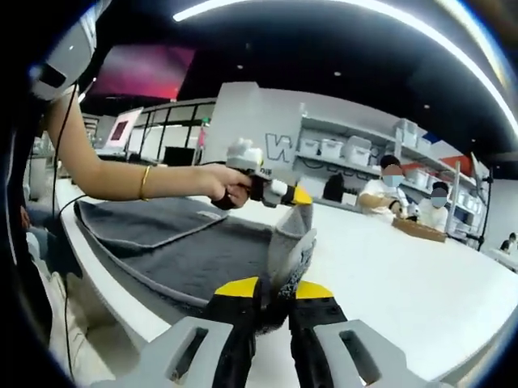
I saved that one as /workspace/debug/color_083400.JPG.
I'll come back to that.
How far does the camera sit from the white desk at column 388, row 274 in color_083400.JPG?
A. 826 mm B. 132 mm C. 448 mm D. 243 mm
D
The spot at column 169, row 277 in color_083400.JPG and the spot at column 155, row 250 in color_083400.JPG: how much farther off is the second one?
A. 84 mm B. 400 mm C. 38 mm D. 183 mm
C
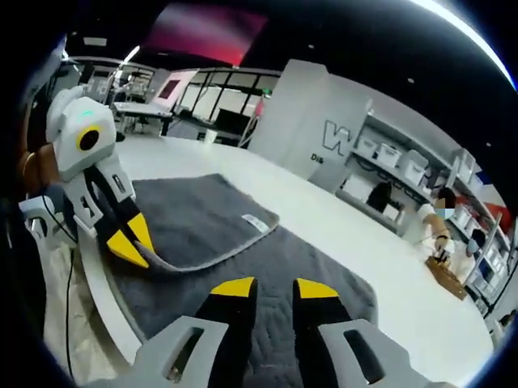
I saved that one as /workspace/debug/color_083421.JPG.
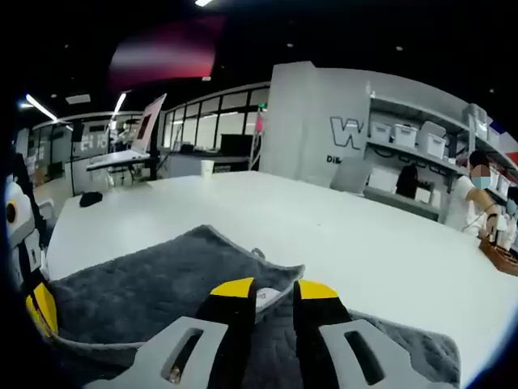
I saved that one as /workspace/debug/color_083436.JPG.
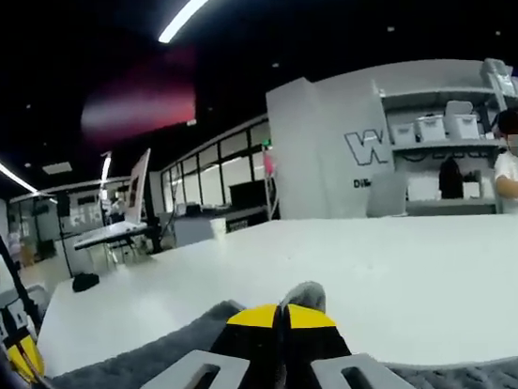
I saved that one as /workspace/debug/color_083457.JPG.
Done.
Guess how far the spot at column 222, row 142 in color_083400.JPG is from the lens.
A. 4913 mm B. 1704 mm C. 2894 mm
C
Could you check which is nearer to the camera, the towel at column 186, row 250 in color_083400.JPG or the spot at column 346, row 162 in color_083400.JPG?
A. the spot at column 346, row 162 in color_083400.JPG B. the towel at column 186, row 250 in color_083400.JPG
B
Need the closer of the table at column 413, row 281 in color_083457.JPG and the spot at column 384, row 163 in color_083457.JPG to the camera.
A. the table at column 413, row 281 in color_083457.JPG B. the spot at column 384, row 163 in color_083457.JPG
A
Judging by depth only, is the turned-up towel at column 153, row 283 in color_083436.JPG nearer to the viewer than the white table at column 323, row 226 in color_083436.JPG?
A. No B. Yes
B
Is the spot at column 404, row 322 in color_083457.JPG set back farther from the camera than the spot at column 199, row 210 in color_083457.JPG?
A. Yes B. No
B
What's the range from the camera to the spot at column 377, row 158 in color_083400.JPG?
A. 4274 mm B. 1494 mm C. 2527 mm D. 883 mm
C
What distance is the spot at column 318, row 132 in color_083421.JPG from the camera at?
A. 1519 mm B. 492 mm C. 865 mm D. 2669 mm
D
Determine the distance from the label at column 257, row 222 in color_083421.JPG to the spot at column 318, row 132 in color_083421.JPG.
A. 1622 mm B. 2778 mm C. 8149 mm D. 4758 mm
B
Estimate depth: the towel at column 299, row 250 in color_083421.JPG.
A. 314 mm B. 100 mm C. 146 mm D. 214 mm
A
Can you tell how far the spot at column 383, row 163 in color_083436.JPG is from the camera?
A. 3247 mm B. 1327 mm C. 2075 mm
C
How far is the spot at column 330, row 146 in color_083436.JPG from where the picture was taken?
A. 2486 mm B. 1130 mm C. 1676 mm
A
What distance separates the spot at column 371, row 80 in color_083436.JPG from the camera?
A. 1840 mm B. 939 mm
A
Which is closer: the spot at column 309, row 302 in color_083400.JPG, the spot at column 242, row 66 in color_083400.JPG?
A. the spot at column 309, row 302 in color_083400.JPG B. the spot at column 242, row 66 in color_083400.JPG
A
